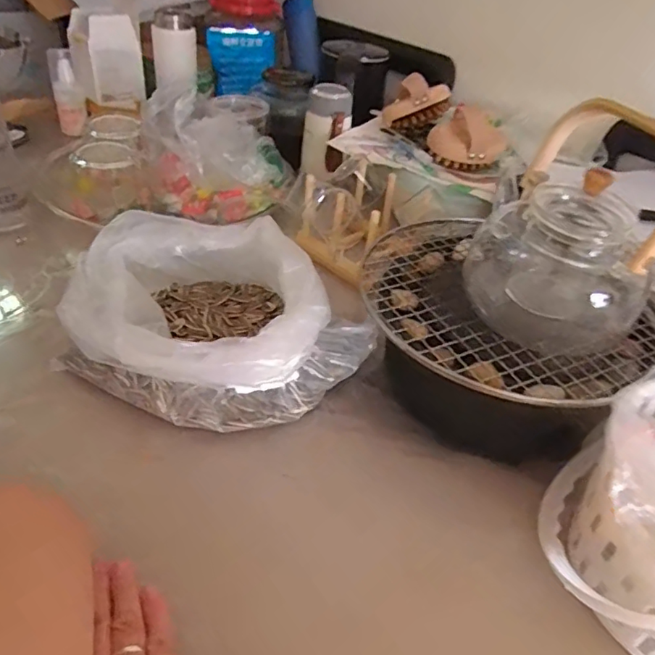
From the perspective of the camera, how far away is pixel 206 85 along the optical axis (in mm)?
1040

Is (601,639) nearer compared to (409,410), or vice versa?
(601,639)

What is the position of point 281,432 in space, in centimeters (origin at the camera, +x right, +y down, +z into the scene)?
(-3.8, 8.8, 44.4)

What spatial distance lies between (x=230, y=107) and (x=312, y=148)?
136 millimetres

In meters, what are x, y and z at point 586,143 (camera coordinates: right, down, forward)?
(0.390, -0.277, 0.784)

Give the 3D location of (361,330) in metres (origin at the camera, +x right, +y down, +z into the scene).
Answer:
(0.031, 0.002, 0.488)

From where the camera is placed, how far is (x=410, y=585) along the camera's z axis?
1.195ft

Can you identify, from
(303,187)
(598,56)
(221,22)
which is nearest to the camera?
(303,187)

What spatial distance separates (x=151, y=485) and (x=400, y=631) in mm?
200

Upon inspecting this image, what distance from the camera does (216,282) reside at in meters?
0.554

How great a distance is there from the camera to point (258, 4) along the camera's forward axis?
1.030 meters

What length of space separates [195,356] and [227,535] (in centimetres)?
12.9

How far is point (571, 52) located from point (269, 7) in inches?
34.58

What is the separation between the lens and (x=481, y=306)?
1.431ft

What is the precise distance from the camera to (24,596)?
0.819ft

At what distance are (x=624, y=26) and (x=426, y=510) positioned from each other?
1.479 meters

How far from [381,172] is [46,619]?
631 millimetres

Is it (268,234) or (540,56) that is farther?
(540,56)

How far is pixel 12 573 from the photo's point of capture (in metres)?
0.255

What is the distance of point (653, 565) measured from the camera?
292 mm

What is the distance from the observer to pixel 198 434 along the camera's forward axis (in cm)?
43.5

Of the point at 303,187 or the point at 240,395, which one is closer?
the point at 240,395

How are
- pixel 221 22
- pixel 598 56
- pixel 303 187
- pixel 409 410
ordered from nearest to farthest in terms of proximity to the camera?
pixel 409 410
pixel 303 187
pixel 221 22
pixel 598 56
